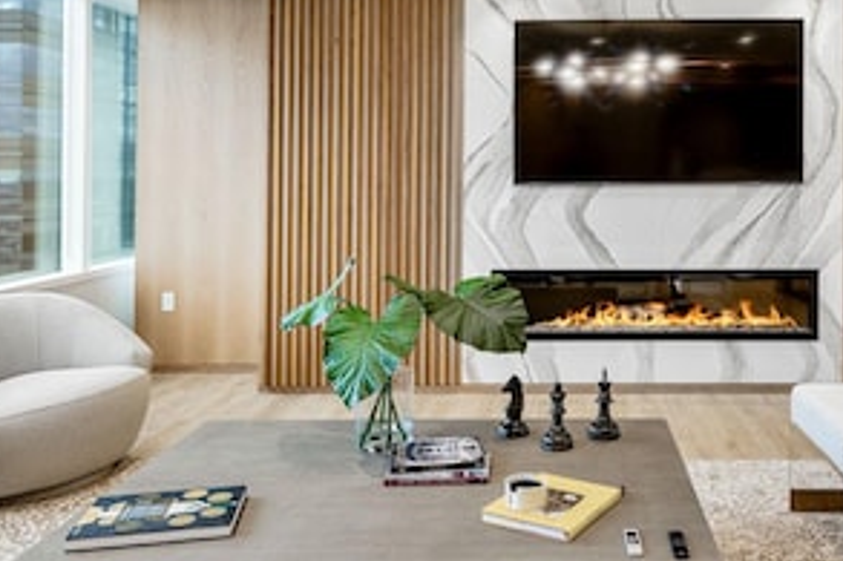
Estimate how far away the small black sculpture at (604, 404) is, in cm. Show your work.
Edge pixels: (603, 368), (610, 441)
Real span ~ 23.3 cm
Apparent span = sqrt((610 - 603)**2 + (441 - 368)**2) = 73 px
Focal length ~ 840 px
Depth = focal length * real span / apparent span = 840 * 23.3 / 73 = 268.1 cm
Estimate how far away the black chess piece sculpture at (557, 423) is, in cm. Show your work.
Edge pixels: (561, 382), (553, 452)
Real span ~ 21.6 cm
Apparent span = sqrt((561 - 553)**2 + (452 - 382)**2) = 70 px
Depth = focal length * real span / apparent span = 840 * 21.6 / 70 = 259.2 cm
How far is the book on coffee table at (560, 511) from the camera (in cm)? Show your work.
Edge pixels: (502, 484), (616, 506)
Real span ~ 28.2 cm
Apparent span = sqrt((616 - 502)**2 + (506 - 484)**2) = 116 px
Depth = focal length * real span / apparent span = 840 * 28.2 / 116 = 204.2 cm
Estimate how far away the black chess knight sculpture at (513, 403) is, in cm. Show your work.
Edge pixels: (511, 375), (518, 438)
Real span ~ 20.5 cm
Apparent span = sqrt((518 - 511)**2 + (438 - 375)**2) = 63 px
Depth = focal length * real span / apparent span = 840 * 20.5 / 63 = 273.3 cm
